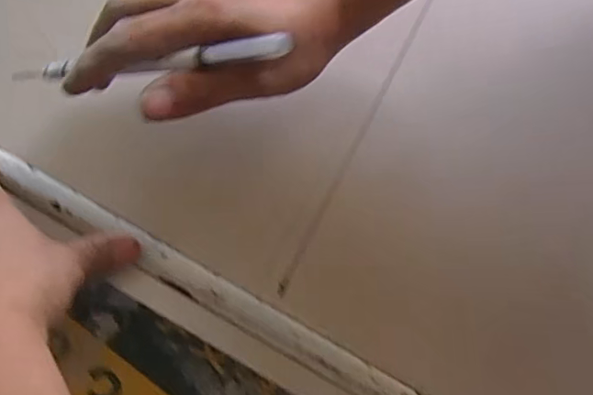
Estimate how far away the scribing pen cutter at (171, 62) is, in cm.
27.8
